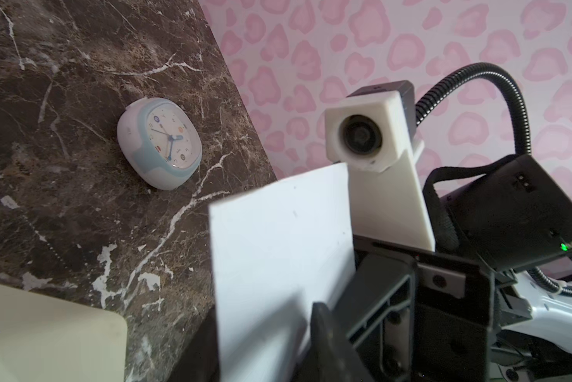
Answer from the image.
- How should I move, left or right, to get my gripper in line with the small clock?
- I'm going with left.
- Distance of the small clock from the lens?
- About 0.294 meters from the camera.
